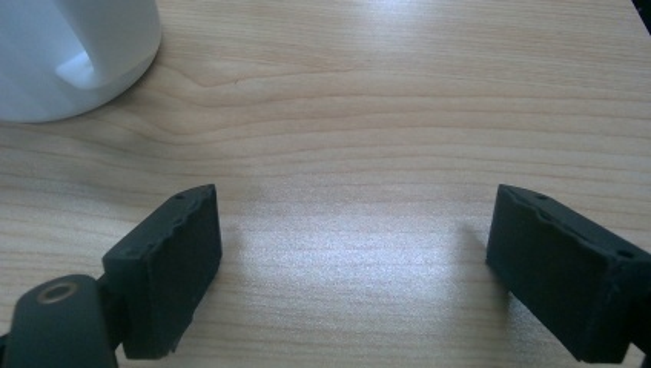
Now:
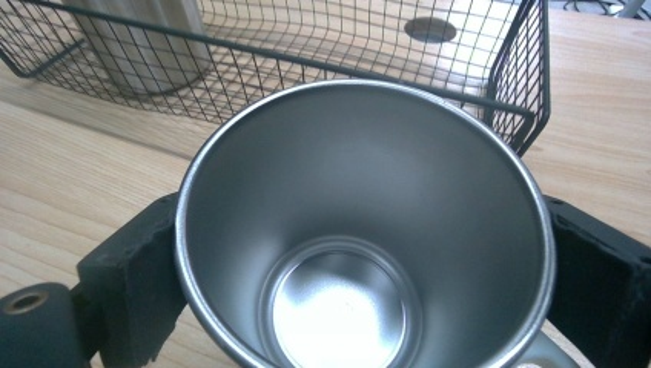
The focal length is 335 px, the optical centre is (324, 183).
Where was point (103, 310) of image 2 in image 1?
on the gripper
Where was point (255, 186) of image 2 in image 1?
out of view
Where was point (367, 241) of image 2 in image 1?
out of view
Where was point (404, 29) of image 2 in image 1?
out of view
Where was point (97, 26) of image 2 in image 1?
out of view
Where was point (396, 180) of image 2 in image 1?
out of view
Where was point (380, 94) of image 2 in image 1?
out of view
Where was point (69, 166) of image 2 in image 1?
out of view
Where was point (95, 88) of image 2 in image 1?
out of view
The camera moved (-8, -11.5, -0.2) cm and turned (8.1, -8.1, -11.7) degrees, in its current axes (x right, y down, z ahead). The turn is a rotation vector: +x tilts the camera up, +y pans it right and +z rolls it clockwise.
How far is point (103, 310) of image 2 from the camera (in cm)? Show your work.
Same point in image 1: it moves with the camera, so can't triangulate
Estimated depth ≈ 6.0 cm
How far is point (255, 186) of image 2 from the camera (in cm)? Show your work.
Same point in image 1: out of view, so can't triangulate
Estimated depth ≈ 9.6 cm
